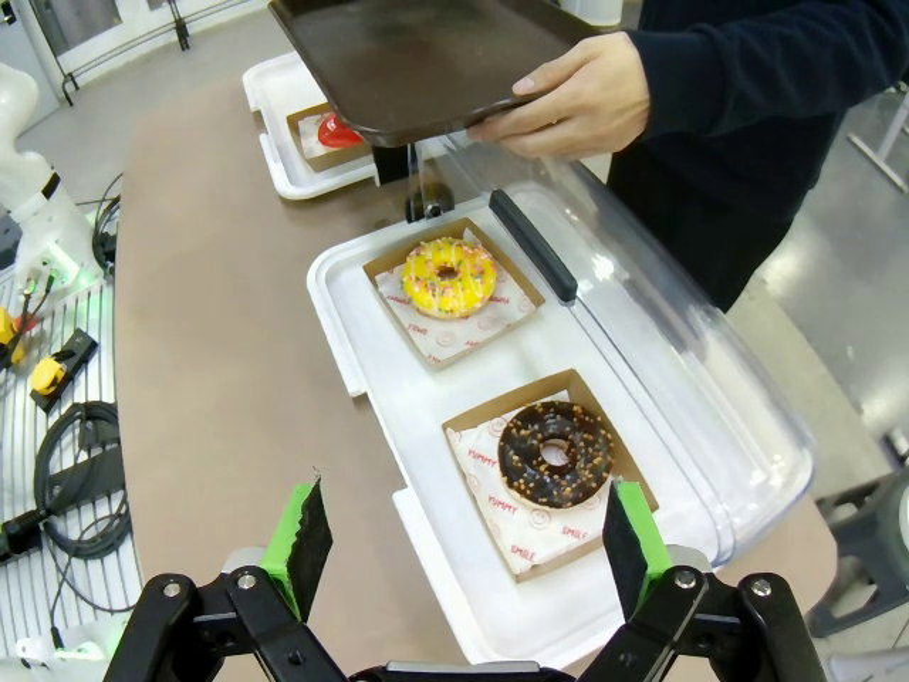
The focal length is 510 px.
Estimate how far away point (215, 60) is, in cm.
270.2
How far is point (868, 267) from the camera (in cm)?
173.0
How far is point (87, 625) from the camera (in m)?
0.463
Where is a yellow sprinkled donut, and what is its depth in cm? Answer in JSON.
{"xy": [449, 273], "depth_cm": 50.9}
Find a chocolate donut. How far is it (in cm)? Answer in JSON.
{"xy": [560, 486], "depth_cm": 38.4}
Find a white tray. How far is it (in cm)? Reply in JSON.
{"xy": [279, 85], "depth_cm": 79.1}
